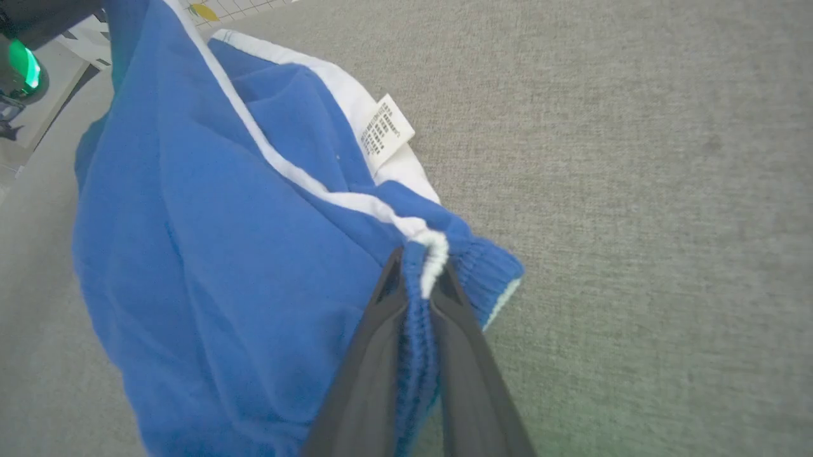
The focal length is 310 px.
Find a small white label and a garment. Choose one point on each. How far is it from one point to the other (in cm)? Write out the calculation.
Small white label: at (388, 132), depth: about 13.4 cm
Garment: at (241, 229), depth: about 13.2 cm
Difference in the image plane: about 7.4 cm
Depth difference = 13.4 - 13.2 = 0.2 cm
Straight-line distance = sqrt(difference in the image plane^2 + depth difference^2) = sqrt(7.4^2 + 0.2^2) = 7.4 cm
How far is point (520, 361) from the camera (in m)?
0.097
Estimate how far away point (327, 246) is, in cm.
12.0
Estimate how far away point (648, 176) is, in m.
0.104
